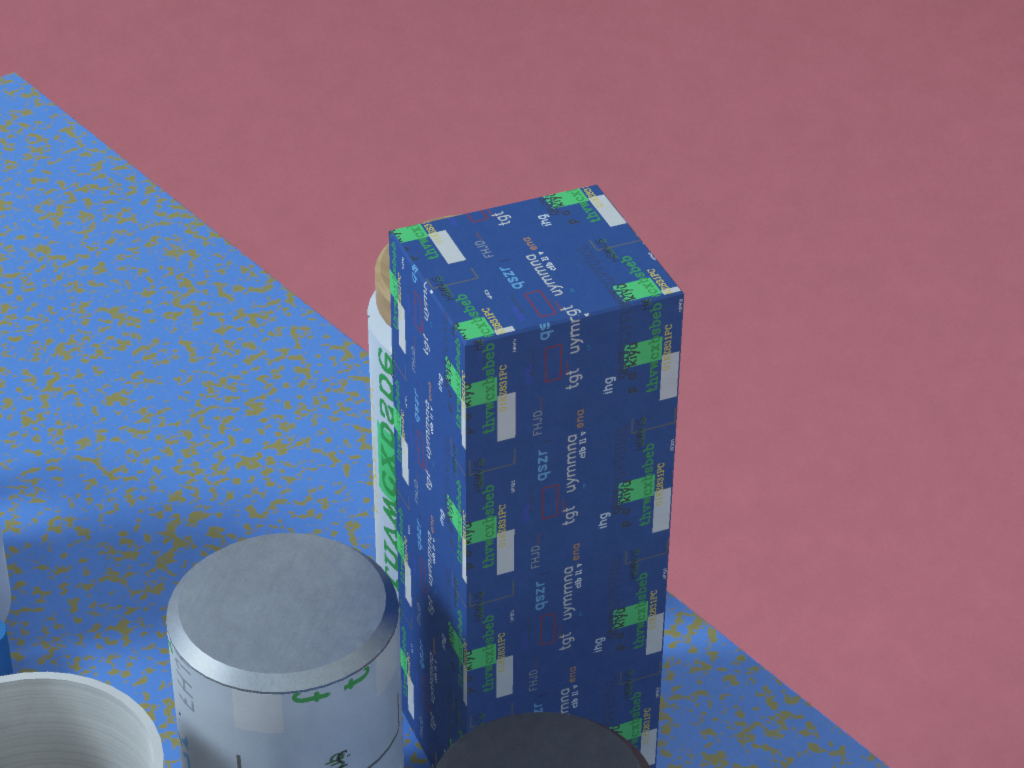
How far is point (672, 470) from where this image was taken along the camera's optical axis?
806mm

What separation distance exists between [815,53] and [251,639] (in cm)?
231.5

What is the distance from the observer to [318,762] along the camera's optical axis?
79.7cm

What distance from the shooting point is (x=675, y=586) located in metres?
2.260

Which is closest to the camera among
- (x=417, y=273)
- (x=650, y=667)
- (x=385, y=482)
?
(x=417, y=273)

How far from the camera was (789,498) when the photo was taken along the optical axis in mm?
2358

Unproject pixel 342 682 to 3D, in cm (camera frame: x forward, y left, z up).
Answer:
(78.2, 5.3, -9.3)

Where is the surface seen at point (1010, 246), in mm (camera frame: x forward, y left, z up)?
(2691, -532, 147)

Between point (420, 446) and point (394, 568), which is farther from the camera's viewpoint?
point (394, 568)

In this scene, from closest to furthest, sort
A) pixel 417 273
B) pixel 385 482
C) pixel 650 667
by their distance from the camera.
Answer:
pixel 417 273 < pixel 650 667 < pixel 385 482

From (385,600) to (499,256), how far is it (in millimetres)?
117

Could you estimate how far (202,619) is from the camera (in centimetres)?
79.5

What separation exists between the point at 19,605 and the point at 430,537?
0.699ft

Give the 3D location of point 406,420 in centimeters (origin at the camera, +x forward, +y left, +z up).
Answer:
(82.1, 3.4, -1.2)

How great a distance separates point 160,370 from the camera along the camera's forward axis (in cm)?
107.9

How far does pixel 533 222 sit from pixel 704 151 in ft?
6.775

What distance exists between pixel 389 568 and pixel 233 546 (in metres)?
0.135

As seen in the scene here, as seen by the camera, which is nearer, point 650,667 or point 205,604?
point 205,604

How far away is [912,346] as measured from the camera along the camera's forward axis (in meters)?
2.548

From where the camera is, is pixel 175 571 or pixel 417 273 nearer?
pixel 417 273

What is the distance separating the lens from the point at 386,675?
0.800 metres

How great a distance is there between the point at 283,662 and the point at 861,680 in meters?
1.445

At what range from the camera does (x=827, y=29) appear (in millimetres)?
3056
